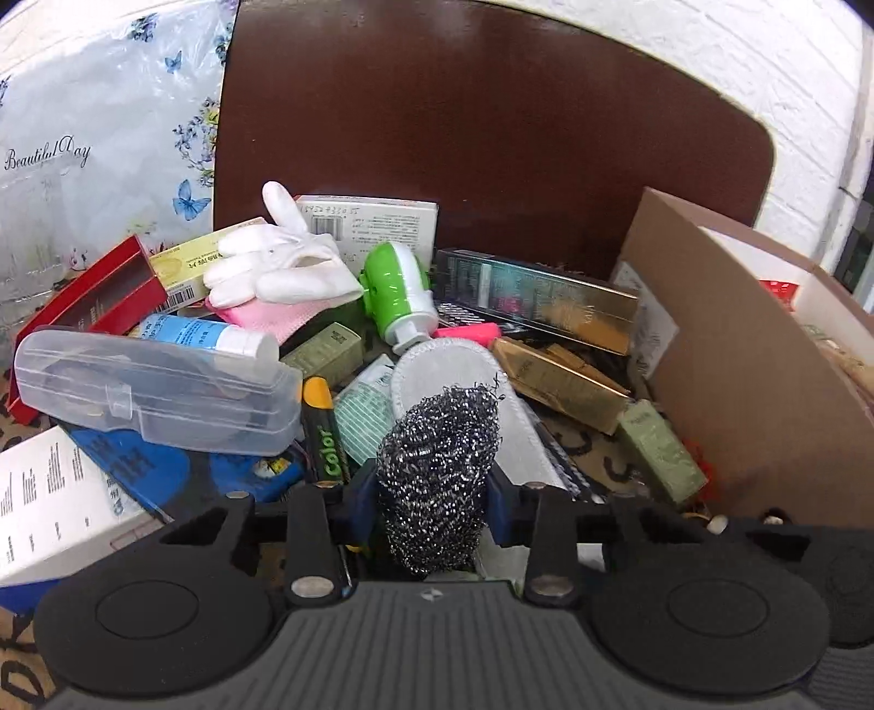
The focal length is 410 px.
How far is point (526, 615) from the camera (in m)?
0.053
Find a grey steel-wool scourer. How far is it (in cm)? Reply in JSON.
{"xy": [437, 481], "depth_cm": 11.7}
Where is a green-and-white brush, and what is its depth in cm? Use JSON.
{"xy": [399, 290], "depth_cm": 22.6}
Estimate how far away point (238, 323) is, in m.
0.207
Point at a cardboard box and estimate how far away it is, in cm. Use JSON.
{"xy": [737, 383], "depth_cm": 16.4}
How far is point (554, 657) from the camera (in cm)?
4.4
